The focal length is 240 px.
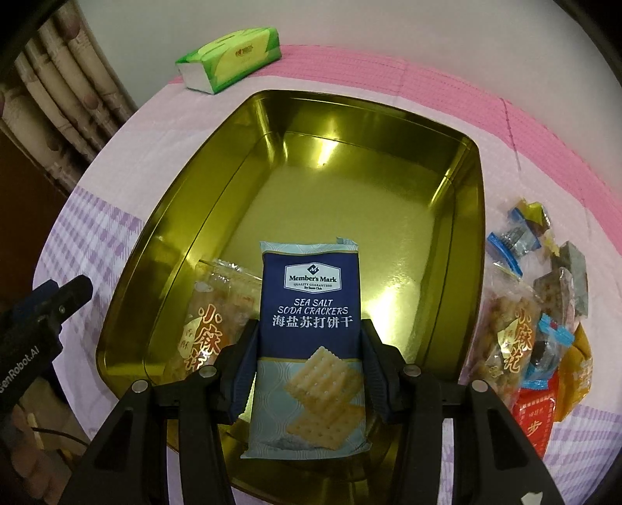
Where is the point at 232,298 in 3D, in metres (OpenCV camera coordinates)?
(-0.044, 0.020, 0.132)

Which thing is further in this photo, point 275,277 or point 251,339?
point 275,277

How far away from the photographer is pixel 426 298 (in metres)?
0.135

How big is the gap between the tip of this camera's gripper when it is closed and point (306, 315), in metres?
0.025

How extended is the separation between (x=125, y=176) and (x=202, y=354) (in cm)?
24.1

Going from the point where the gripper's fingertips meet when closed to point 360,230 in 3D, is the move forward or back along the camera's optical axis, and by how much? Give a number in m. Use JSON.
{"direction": "forward", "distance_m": 0.026}

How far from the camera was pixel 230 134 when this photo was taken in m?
0.152

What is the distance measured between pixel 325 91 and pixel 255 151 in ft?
0.416

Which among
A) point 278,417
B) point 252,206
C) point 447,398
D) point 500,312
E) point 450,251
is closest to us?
point 447,398

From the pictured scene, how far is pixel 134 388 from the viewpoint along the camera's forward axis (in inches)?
2.27

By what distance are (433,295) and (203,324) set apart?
13.8cm

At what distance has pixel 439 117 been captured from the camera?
196 mm

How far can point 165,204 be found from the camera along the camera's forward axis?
124 millimetres

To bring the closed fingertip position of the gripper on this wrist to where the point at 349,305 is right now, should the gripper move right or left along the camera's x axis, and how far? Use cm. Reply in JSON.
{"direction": "right", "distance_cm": 1.8}

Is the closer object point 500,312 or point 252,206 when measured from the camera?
point 500,312

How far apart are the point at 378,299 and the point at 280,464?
120 mm

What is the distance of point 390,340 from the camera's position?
12.9 cm

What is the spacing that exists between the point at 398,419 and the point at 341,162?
174 millimetres

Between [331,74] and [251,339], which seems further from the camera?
[331,74]

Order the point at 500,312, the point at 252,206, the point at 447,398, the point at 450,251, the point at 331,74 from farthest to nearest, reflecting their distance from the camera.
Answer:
1. the point at 331,74
2. the point at 252,206
3. the point at 450,251
4. the point at 500,312
5. the point at 447,398

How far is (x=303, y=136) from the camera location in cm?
19.1

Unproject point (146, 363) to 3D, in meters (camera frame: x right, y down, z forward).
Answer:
(-0.117, 0.071, 0.132)

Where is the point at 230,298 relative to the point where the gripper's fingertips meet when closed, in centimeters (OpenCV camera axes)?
(-4.6, -1.7, 0.3)

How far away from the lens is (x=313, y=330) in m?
0.105

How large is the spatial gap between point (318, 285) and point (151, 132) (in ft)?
1.034

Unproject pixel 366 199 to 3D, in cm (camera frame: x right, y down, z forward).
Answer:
(4.1, -4.6, 16.3)

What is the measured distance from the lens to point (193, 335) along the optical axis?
0.393 ft
